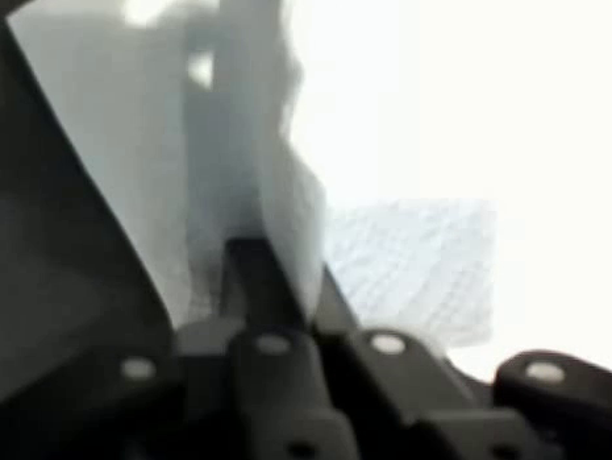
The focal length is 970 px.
distance between the napkin at (525, 50) and pixel (467, 52) (centimetres) = 1
camera range to the napkin at (525, 50) (centimetres) = 17
pixel (12, 378) range from camera (centimetres) = 17
pixel (45, 4) camera distance (centimetres) = 15
